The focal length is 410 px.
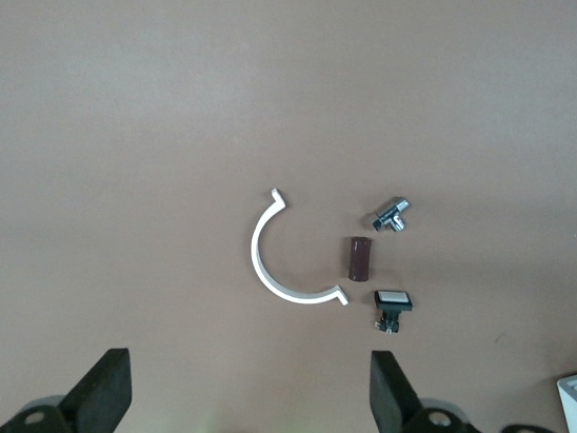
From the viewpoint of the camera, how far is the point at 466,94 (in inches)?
22.11

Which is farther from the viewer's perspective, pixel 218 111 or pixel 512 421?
pixel 512 421

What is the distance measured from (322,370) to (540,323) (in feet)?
1.11

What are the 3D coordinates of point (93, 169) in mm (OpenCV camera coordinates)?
(-294, -71, 603)

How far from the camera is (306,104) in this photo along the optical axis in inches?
22.55

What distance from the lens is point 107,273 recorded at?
63.6 cm

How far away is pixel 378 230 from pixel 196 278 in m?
0.29

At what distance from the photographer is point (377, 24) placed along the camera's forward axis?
1.799ft

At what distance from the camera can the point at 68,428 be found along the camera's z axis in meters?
0.10

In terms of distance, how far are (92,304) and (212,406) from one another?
0.26 meters

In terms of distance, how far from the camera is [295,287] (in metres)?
0.63

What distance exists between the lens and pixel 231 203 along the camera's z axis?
1.987 feet

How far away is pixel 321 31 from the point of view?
0.55 m

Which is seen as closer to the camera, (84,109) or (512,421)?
(84,109)

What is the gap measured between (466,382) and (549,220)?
27.9cm

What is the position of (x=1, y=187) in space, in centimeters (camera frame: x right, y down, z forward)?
(-44.6, -4.6, 61.5)

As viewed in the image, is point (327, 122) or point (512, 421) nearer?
point (327, 122)
